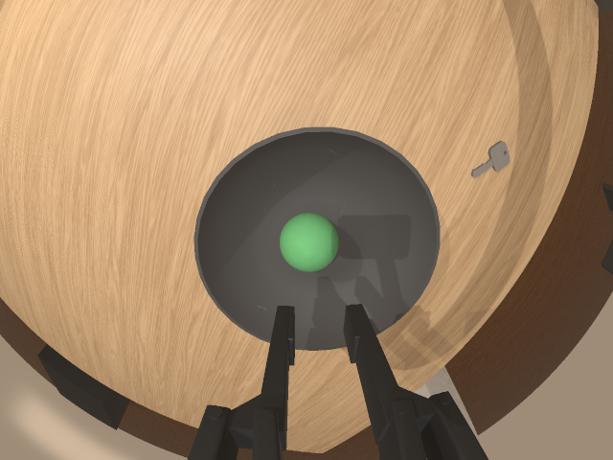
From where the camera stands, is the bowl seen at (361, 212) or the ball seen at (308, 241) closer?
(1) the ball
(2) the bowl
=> (1)
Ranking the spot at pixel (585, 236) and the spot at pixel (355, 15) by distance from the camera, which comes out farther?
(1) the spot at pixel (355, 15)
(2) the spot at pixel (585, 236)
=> (2)
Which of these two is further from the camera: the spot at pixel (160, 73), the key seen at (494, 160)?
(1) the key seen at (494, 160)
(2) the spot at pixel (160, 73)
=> (1)
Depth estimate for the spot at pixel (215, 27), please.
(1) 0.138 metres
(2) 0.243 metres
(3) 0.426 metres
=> (1)
